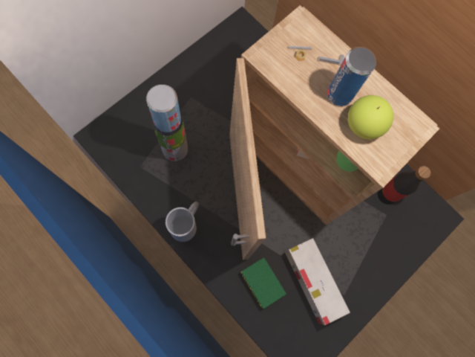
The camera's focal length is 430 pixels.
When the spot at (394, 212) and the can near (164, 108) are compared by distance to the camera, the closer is the can near (164, 108).
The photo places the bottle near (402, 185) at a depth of 43.8 in.
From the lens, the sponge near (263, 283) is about 45.1 in away.
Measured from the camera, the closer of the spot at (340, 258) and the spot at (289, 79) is the spot at (289, 79).
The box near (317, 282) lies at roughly 44.0 in from the camera.
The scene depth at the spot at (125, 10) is 39.6 in.
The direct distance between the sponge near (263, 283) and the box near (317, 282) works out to 5.6 in.
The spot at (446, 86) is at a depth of 50.2 in.
